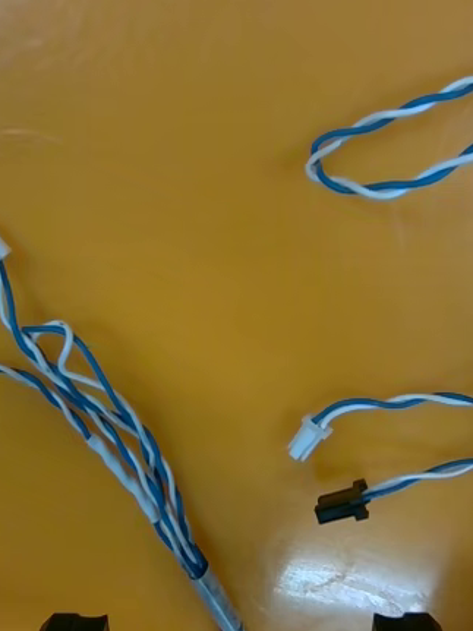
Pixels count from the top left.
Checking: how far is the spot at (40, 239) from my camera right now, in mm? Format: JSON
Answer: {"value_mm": 105}
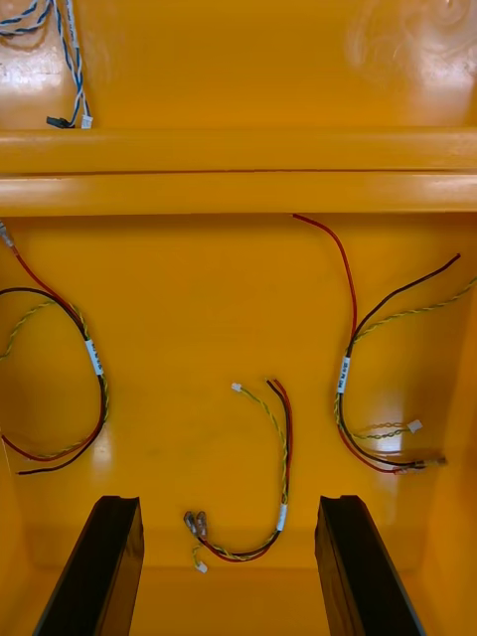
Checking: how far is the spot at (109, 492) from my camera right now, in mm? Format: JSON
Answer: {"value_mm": 278}
